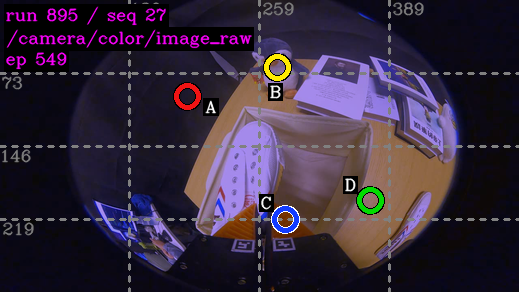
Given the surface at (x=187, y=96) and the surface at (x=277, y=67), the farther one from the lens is the surface at (x=187, y=96).
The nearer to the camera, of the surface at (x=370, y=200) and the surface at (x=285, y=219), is the surface at (x=285, y=219).
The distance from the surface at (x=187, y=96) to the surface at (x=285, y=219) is 0.895 m.
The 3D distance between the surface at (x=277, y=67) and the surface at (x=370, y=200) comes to 0.451 m.
